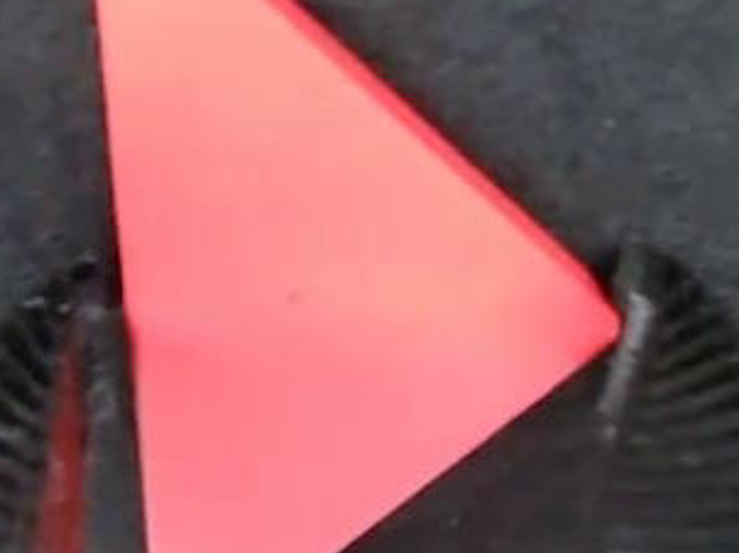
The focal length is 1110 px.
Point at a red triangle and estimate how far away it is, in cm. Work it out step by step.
Location: (346, 307)
Opposite edges: (121, 255), (523, 217)
Size in the image = √((523 - 121)² + (255 - 217)²) = 404 px
Physical size ≈ 4.0 cm
Distance from the camera = focal length · physical size / size in the image = 1110 · 4.0 / 404 = 11.0 cm
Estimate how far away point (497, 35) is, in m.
0.11
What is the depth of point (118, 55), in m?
0.10
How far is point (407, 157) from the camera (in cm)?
10.5
